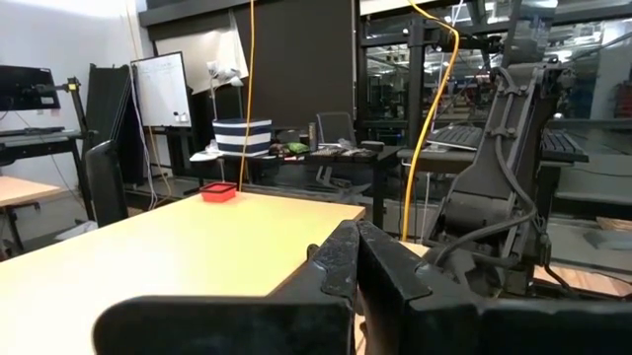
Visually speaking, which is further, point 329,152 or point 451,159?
point 329,152

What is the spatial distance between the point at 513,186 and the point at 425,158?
80.7 centimetres

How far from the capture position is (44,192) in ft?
5.586

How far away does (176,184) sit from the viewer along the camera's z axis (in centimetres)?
339.2

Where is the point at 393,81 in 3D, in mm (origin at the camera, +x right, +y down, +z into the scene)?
(735, -980, 3147)

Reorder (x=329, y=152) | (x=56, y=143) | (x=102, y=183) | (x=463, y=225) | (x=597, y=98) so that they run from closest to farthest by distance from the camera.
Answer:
(x=463, y=225), (x=102, y=183), (x=329, y=152), (x=56, y=143), (x=597, y=98)

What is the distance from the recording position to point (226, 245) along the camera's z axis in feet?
2.814

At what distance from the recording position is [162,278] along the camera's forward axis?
27.77 inches

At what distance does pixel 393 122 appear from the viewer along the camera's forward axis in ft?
10.238

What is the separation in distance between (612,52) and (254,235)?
3.692 m

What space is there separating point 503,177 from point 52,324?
0.757m

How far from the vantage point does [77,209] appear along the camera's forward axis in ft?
9.942

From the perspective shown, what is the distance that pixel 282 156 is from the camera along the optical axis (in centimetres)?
218.5

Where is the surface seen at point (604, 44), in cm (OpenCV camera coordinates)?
(260.0, -123.6, 288.2)

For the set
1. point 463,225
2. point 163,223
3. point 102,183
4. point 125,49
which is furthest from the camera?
point 125,49

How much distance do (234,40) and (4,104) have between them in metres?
1.976

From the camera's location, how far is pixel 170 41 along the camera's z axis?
352.4cm

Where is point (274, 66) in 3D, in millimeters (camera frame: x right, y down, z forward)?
(-463, -1176, 3287)

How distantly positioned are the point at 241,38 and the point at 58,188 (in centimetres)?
228.5

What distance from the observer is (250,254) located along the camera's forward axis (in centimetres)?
80.0

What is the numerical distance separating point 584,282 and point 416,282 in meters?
0.758

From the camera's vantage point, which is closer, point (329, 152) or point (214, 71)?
point (329, 152)

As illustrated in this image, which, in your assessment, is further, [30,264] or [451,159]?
[451,159]
